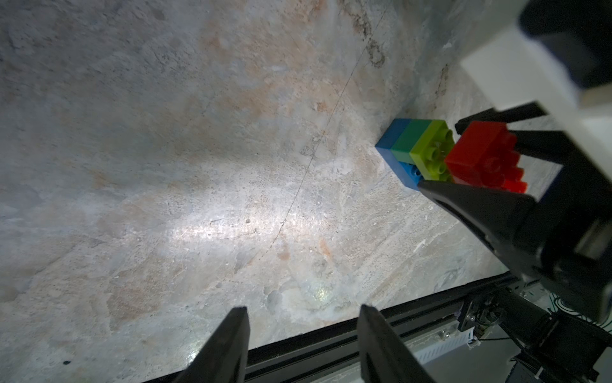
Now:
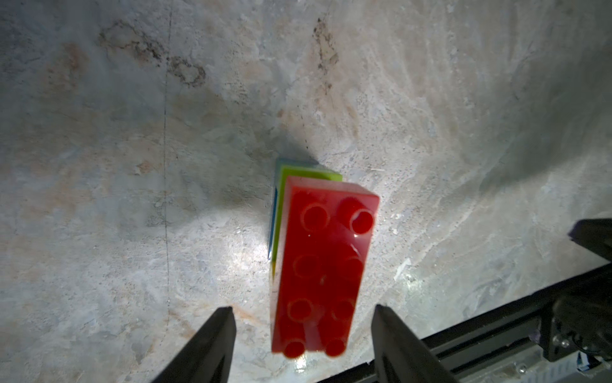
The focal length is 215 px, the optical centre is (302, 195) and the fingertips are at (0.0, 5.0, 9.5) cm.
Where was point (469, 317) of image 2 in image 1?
[435, 292]
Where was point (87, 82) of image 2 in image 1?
[318, 23]
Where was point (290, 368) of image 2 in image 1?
[333, 305]
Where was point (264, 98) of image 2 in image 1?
[404, 96]
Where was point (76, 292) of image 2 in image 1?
[221, 188]
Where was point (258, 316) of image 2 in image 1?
[333, 255]
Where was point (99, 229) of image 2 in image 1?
[267, 140]
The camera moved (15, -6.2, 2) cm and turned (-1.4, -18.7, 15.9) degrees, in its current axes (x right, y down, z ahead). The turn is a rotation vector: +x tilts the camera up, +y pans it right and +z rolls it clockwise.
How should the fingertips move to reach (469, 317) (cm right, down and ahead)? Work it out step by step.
Same point in image 1: (435, 292)
Lens distortion: small
Corrected for the turn = (435, 292) rotated by (1.4, 18.7, -15.9) degrees = (592, 254)
Parallax in x = 592 − 469 = 123 px
Pixels from centre = 592 − 302 = 290 px
Depth = (focal length × move right − pixels from centre × move ahead) / parallax = (215 × 15 − 290 × 2) / 123 = (3225 − 580) / 123 = 2645 / 123 = 21.5 cm
Right of the camera ≈ 16.8 cm
Down from the camera ≈ 11.5 cm
Offset = (right, down, depth) − fingertips = (16.8, 11.5, 21.5) − (0.0, 5.0, 9.5) = (16.8, 6.5, 12.0) cm
Between the fingers? no
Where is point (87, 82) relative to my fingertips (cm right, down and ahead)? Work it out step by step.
Same point in image 1: (318, 23)
Lens distortion: small
Corrected for the turn = (318, 23) rotated by (1.4, 18.7, -15.9) degrees = (339, -1)
Parallax in x = 339 − 87 = 252 px
Pixels from centre = 339 − 302 = 37 px
Depth = (focal length × move right − pixels from centre × move ahead) / parallax = (215 × 15 − 37 × 2) / 252 = (3225 − 74) / 252 = 3151 / 252 = 12.5 cm
Right of the camera ≈ -12.5 cm
Down from the camera ≈ -6.2 cm
Offset = (right, down, depth) − fingertips = (-12.5, -6.2, 12.5) − (0.0, 5.0, 9.5) = (-12.5, -11.2, 3.0) cm
Between the fingers? no
